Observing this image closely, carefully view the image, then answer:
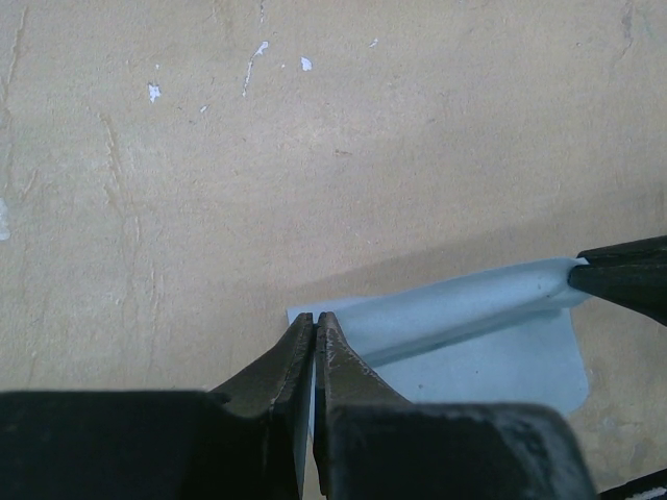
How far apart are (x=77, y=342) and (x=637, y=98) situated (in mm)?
306

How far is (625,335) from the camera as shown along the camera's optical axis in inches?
8.04

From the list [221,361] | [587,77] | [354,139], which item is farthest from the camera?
[587,77]

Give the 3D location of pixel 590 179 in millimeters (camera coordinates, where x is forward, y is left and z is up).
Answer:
(212, -133, 39)

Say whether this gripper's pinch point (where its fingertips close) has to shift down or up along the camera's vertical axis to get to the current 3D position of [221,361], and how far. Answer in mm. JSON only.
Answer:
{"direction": "down", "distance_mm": 21}

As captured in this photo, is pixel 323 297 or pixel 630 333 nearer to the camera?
pixel 323 297

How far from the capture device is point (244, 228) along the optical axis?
0.591ft

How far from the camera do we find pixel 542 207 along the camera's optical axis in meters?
0.21

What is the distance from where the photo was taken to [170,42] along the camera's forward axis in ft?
0.61

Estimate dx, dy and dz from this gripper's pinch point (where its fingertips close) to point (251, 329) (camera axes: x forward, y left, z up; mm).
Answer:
(27, 29, -8)

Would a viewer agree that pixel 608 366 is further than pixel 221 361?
Yes

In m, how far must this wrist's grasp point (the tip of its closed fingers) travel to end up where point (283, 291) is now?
0.04

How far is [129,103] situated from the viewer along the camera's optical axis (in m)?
0.18

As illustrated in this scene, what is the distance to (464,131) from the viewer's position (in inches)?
8.03

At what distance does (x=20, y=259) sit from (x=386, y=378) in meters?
0.16

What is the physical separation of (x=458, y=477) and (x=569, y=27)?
0.27 m

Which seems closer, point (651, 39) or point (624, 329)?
point (624, 329)

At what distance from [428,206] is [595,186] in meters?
0.10

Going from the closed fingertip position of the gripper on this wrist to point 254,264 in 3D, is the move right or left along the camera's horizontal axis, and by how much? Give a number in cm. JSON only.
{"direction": "left", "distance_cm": 2.9}

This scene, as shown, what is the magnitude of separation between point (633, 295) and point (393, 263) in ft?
0.30

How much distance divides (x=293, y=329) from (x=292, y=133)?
0.333 ft

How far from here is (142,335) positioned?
0.551 ft

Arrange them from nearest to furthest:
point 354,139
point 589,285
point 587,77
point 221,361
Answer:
point 589,285, point 221,361, point 354,139, point 587,77

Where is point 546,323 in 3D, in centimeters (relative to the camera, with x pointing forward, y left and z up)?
(19.7, -10.2, -3.4)

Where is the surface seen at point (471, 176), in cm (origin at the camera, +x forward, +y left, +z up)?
(20.1, -6.6, 3.8)

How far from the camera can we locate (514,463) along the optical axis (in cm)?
3.1

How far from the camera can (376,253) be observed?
189 mm
